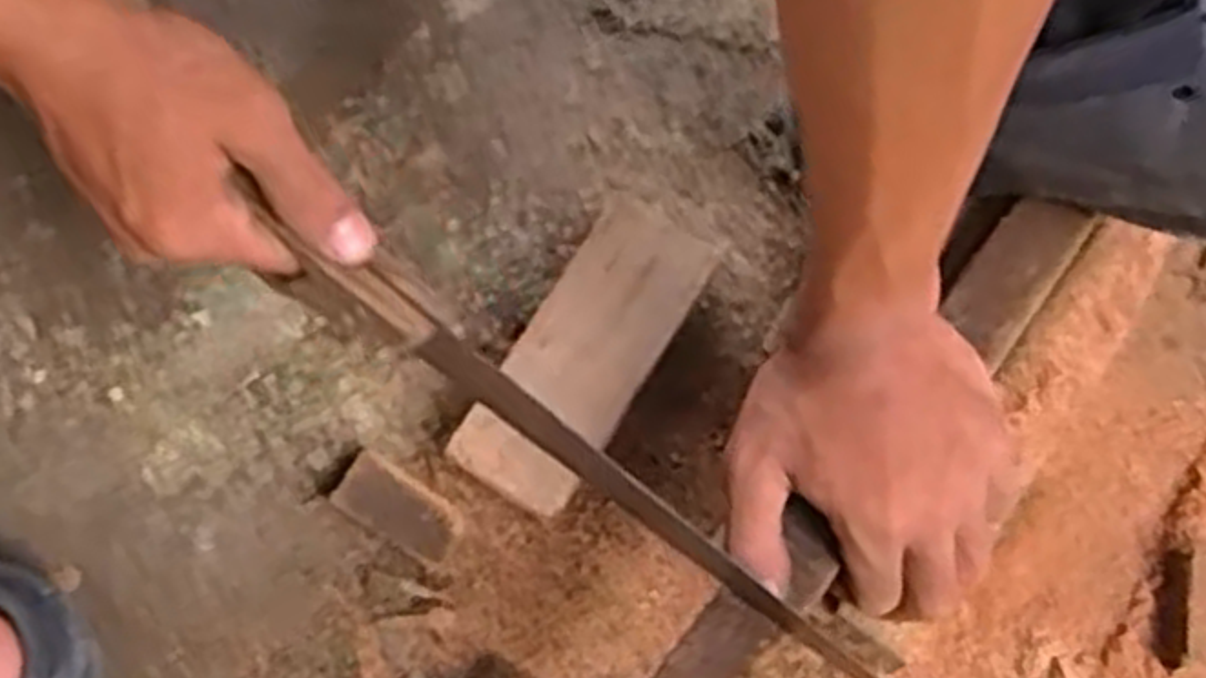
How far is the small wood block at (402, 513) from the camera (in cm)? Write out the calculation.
Edges: (343, 472), (453, 546)
Physical size ≈ 6.1 cm
Size in the image = sqrt((453 - 343)^2 + (546 - 472)^2) = 133 px
Focal length ≈ 1290 px
Depth = focal length * physical size / size in the image = 1290 * 6.1 / 133 = 59.2 cm
